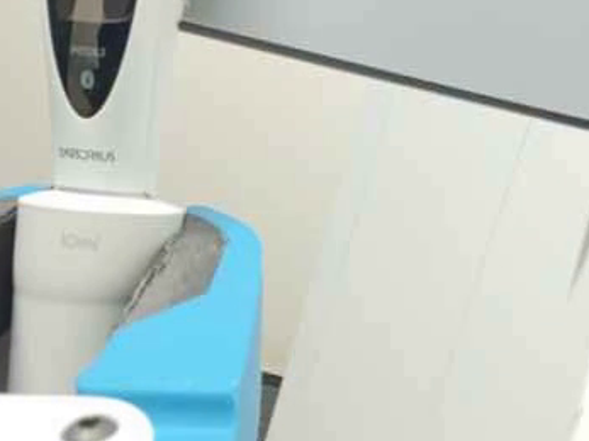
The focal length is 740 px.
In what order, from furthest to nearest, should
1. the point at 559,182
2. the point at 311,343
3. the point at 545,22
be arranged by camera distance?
the point at 311,343 > the point at 559,182 > the point at 545,22

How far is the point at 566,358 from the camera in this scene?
0.620 feet

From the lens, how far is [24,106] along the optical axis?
97.0cm

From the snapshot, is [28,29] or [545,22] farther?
[28,29]

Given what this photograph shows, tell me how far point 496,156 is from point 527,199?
0.098ft

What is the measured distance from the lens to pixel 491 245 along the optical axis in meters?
0.334

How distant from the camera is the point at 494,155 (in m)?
0.338

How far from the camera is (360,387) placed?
0.423 metres

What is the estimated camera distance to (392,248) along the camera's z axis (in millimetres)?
410

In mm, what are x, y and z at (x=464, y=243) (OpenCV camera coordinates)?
(81, 11, 353)

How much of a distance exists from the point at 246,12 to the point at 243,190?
72.9 cm

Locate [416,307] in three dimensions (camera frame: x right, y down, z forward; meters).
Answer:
(0.063, 0.045, 0.383)

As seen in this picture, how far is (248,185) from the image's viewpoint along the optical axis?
0.916 metres

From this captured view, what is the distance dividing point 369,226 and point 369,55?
0.253m

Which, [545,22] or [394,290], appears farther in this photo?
[394,290]

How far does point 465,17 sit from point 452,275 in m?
0.194

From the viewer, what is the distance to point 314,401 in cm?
47.2

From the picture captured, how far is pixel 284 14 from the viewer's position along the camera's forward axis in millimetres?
191

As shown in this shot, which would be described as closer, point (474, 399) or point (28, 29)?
point (474, 399)

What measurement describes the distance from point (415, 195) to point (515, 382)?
4.66 inches

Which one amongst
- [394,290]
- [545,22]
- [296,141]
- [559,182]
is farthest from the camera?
[296,141]

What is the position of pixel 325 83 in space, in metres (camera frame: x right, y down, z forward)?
(0.036, -0.164, 0.873)

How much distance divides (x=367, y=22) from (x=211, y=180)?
0.748 m
